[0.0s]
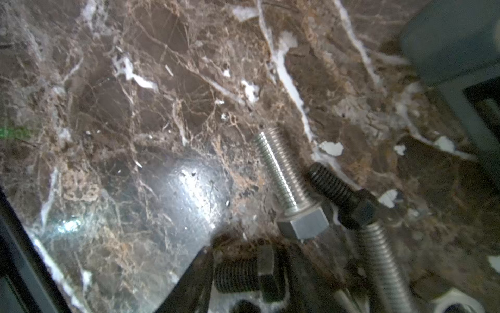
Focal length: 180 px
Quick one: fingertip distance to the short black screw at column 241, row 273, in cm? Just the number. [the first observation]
0.9

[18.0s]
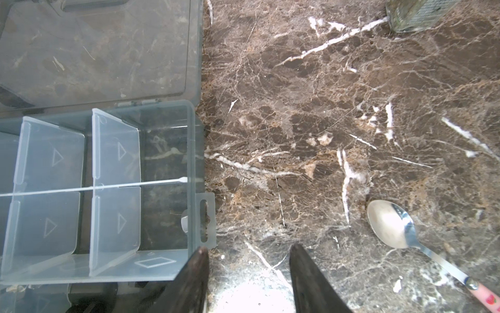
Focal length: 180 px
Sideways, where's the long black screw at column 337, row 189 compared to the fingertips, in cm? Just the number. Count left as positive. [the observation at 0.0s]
-4.3

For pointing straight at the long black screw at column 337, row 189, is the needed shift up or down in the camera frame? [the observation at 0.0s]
up

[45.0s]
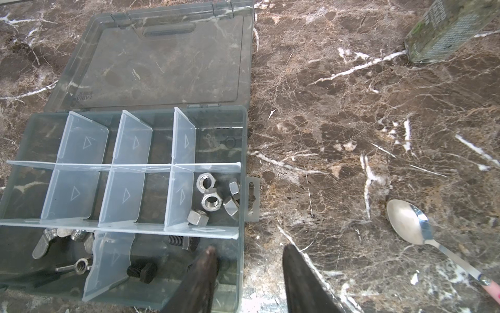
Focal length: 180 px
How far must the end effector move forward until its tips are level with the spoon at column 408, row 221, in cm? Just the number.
7.4

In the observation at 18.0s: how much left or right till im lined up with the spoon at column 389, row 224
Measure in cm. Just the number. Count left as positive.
-13.1

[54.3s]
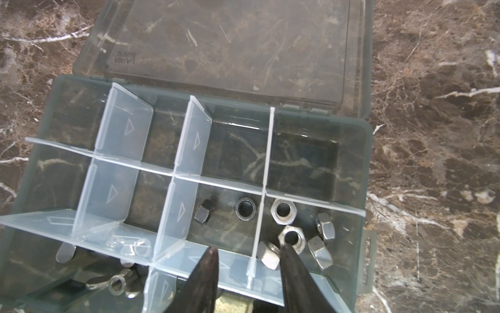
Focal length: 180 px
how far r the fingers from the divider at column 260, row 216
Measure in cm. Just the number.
3.4

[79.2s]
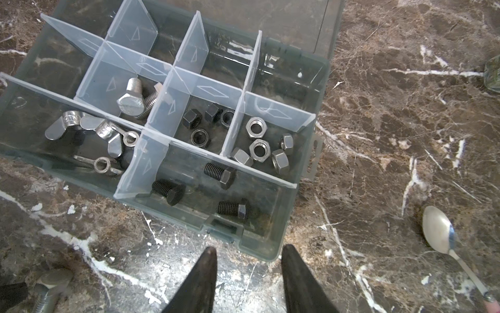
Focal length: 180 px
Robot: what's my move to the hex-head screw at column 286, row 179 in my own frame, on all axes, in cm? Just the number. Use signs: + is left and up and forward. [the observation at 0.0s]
(-1.8, 4.0, 0.8)

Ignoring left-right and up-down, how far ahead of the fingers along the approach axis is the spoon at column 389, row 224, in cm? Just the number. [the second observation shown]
5.5

